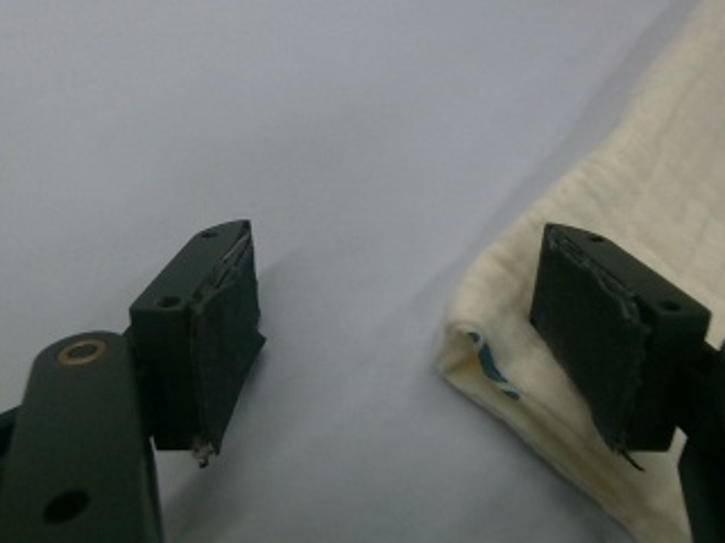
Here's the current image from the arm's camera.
Distance of the surface at (338, 453) relative to the surface at (456, 292), in cm? Roughly is fine. Digits only.
4

So how much further back is the surface at (569, 514) than the surface at (161, 406), then, in cm? Roughly is fine. Digits only.
2

Which is at a greater distance from the camera, the surface at (82, 372) or the surface at (248, 410)?
surface at (248, 410)

Any idea how far the surface at (248, 410) is from the surface at (161, 406), in cm? Roughly is fine. Digits only.
3

What's the depth to the surface at (397, 521), in cm? Roughly is fine. Digits only.
9

